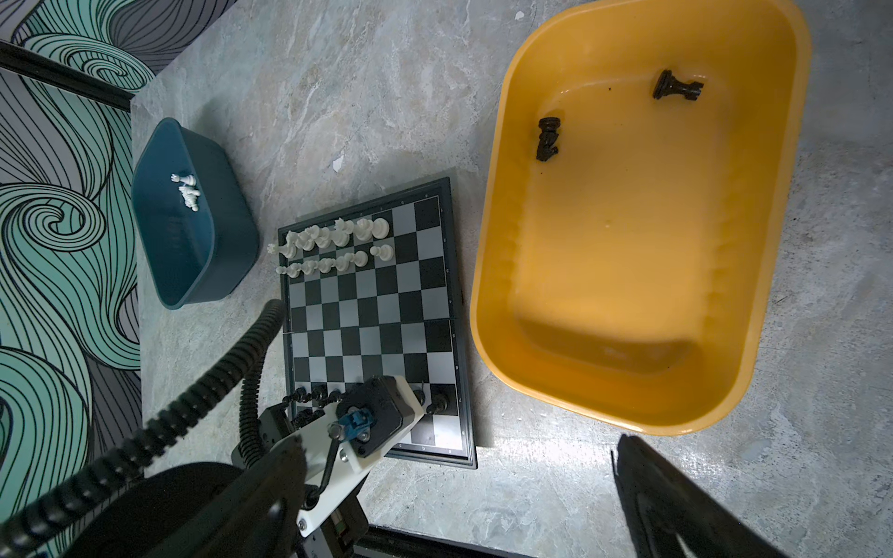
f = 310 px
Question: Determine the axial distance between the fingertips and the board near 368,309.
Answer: approximately 221 millimetres

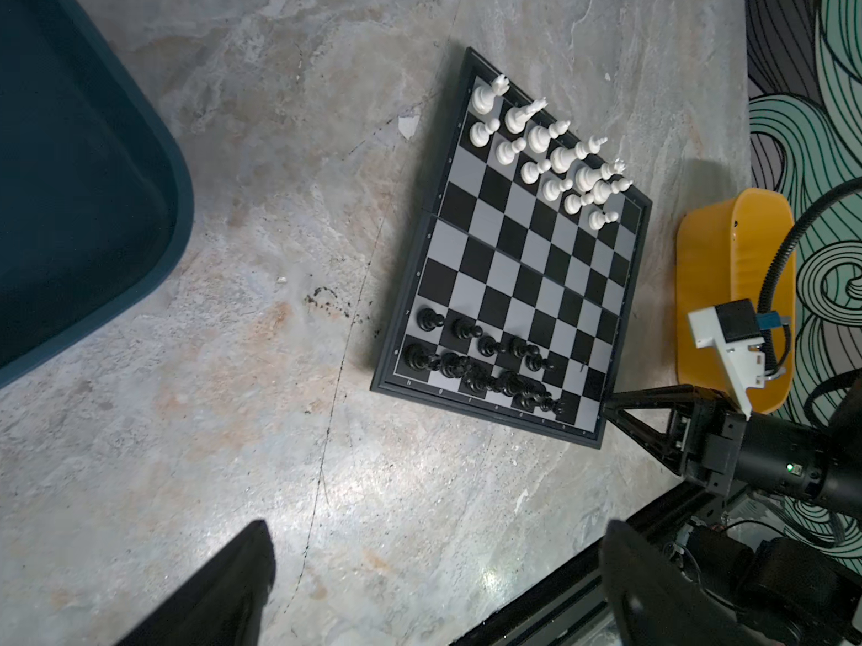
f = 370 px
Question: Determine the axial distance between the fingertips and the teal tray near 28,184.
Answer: approximately 132 millimetres

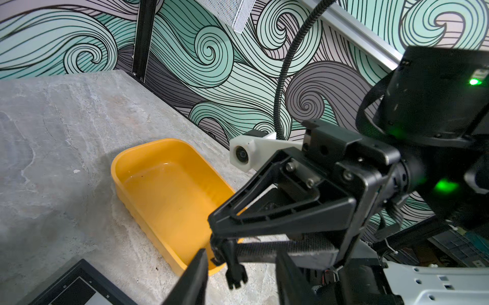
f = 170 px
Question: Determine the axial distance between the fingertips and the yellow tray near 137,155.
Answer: approximately 232 millimetres

